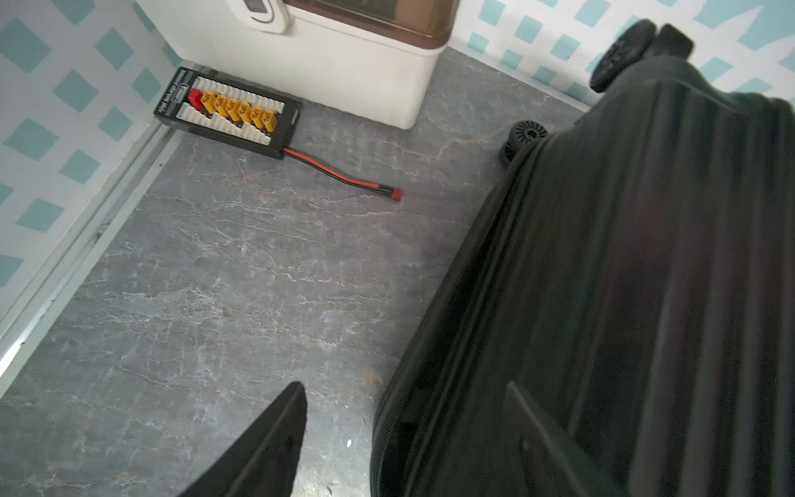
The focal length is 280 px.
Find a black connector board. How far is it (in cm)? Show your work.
Location: (255, 116)
Edge pixels: (164, 92), (293, 131)
Apparent span = √((293 − 164)² + (131 − 92)²) = 135 px
True span ≈ 15.3 cm
Depth = focal length × true span ÷ apparent span = 280 × 15.3 ÷ 135 = 31.7 cm
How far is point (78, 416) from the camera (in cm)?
24.7
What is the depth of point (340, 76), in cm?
29.5
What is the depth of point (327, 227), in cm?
32.4
